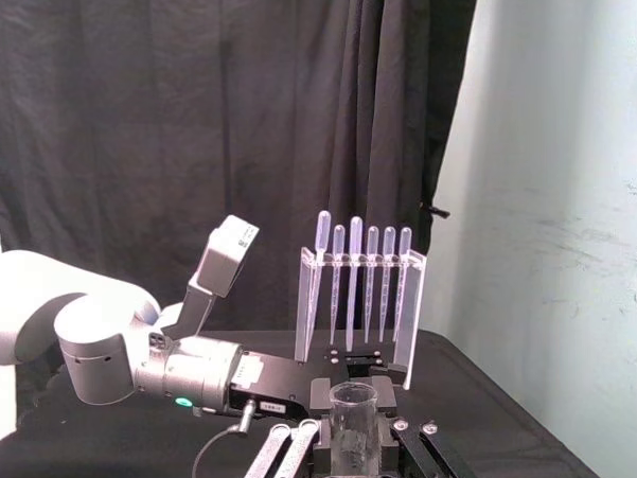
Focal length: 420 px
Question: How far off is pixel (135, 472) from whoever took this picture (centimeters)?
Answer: around 40.4 cm

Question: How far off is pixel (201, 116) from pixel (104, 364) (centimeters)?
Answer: around 93.6 cm

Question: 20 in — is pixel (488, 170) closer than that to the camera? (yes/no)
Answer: no

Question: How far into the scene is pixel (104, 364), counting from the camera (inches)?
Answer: around 13.2 in

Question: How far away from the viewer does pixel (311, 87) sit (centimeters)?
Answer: around 114.4 cm

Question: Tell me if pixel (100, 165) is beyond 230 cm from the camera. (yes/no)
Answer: no

